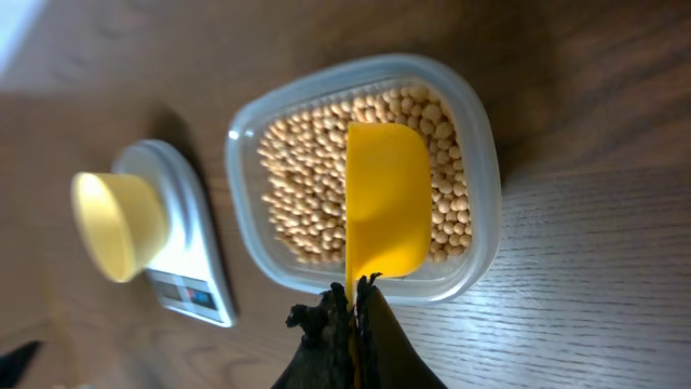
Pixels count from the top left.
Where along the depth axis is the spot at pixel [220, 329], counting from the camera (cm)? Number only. 43.5
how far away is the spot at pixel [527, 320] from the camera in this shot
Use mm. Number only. 211
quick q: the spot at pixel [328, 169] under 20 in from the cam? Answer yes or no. Yes.
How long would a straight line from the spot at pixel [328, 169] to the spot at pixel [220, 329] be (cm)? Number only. 32.2
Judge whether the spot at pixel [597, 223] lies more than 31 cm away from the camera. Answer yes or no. No.
